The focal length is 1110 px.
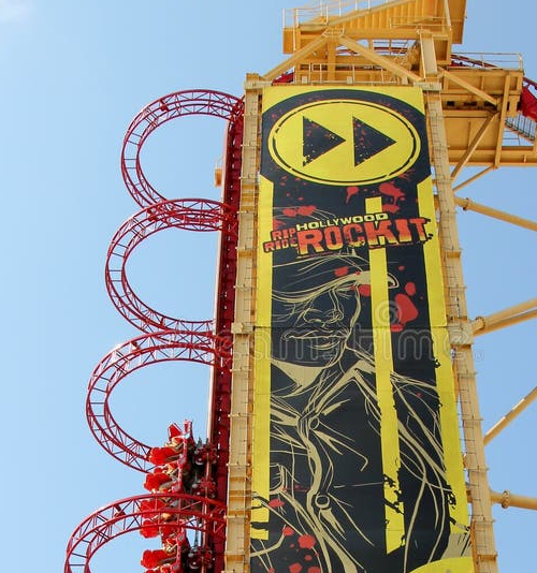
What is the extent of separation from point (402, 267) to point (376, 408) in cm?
433

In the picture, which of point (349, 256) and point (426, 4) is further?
point (426, 4)

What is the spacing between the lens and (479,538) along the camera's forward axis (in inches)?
936

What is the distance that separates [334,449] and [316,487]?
106 centimetres

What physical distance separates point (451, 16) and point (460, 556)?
20767 mm

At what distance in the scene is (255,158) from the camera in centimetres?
3177

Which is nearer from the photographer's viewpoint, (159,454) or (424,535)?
(424,535)

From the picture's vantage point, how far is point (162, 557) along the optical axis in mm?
28786

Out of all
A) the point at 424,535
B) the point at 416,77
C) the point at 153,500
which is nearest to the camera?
the point at 424,535

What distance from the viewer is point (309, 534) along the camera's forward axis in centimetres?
2373

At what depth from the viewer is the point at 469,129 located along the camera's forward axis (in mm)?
38452

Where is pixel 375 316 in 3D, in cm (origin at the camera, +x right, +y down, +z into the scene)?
(265, 73, 2743)

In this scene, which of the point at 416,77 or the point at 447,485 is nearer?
the point at 447,485

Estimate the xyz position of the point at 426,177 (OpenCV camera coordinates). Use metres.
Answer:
(4.37, -3.01, 30.58)

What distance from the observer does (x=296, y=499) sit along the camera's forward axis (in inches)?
959

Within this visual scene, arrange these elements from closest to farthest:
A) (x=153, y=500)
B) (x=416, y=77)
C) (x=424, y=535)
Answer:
(x=424, y=535) → (x=153, y=500) → (x=416, y=77)

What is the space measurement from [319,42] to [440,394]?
14913 mm

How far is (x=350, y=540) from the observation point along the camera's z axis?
23609 millimetres

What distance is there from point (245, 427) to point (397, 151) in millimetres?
9908

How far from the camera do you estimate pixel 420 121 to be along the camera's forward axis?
3235 cm

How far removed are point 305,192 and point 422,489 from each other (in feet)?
31.9

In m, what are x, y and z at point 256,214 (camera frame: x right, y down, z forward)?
(-0.33, -1.97, 30.35)

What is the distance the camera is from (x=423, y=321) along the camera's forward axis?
2721cm
